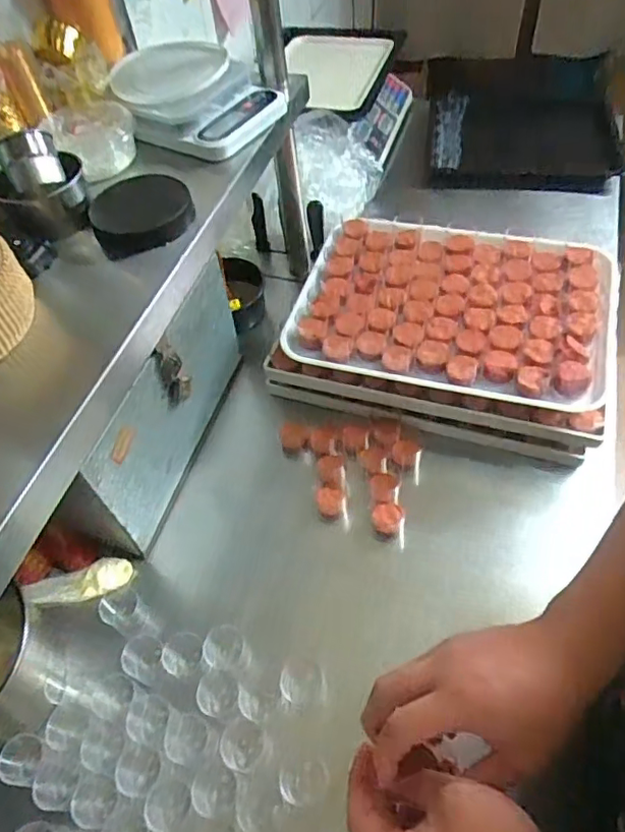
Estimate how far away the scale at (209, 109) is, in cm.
75.6
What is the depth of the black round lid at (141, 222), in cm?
64.5
